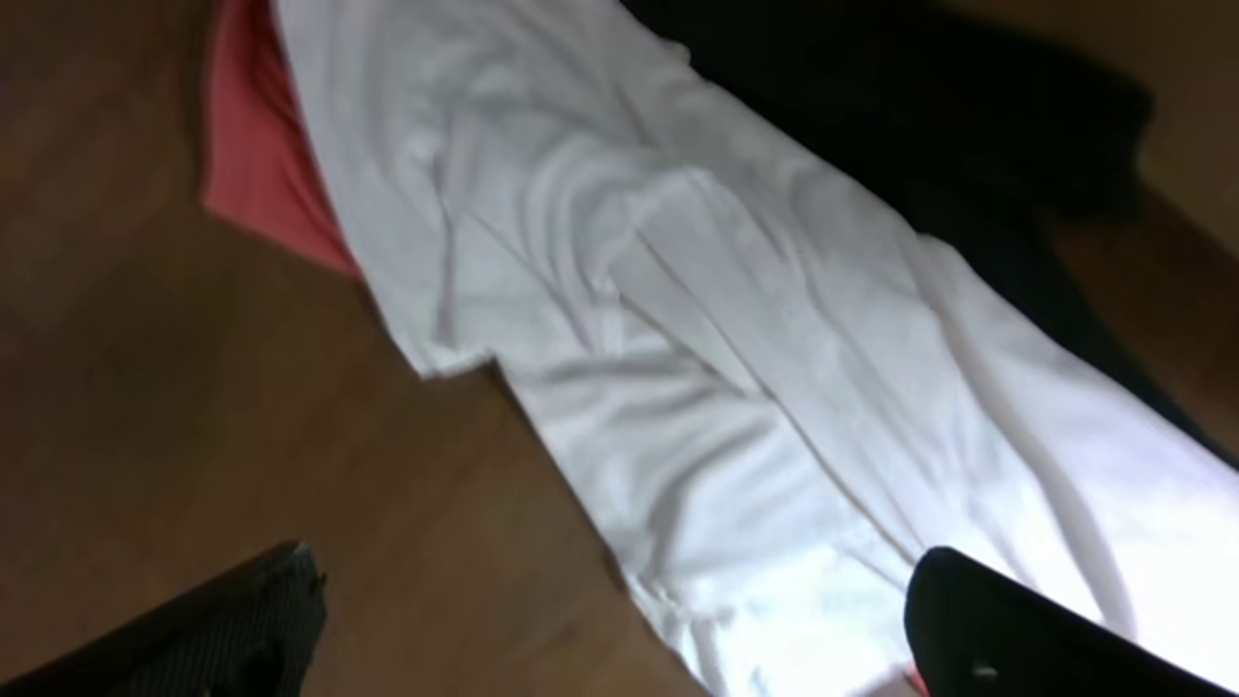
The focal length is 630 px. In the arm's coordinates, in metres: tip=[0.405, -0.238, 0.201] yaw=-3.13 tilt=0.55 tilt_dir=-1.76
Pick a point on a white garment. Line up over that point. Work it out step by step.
White garment: pixel (810, 415)
Going straight down, the gripper lands at: (564, 466)
Error right in the image: about 0.106 m
Error up in the image: about 0.024 m
Image right, in the arm's axes = (cos(yaw), sin(yaw)) = (cos(-3.13), sin(-3.13)) = (-1.000, -0.012)
Image up, in the arm's axes = (-sin(yaw), cos(yaw)) = (0.012, -1.000)
Move = error right * image right + error up * image up = 0.106 * (-1.000, -0.012) + 0.024 * (0.012, -1.000) = (-0.106, -0.025) m
Goal = tip + move = (0.405, -0.238) + (-0.106, -0.025) = (0.299, -0.263) m
Length of the move = sqrt((-0.106)^2 + (-0.025)^2) = 0.109 m
Lined up already (within 0.02 m)? 0.109 >= 0.02, so no
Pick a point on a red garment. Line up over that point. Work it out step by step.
Red garment: pixel (264, 192)
Going straight down, the gripper lands at: (564, 466)
Error right in the image: about -0.138 m
Error up in the image: about 0.124 m
Image right, in the arm's axes = (cos(yaw), sin(yaw)) = (cos(-3.13), sin(-3.13)) = (-1.000, -0.012)
Image up, in the arm's axes = (-sin(yaw), cos(yaw)) = (0.012, -1.000)
Move = error right * image right + error up * image up = -0.138 * (-1.000, -0.012) + 0.124 * (0.012, -1.000) = (0.139, -0.122) m
Goal = tip + move = (0.405, -0.238) + (0.139, -0.122) = (0.544, -0.360) m
Length of the move = sqrt(0.139^2 + (-0.122)^2) = 0.185 m
Lined up already (within 0.02 m)? 0.185 >= 0.02, so no
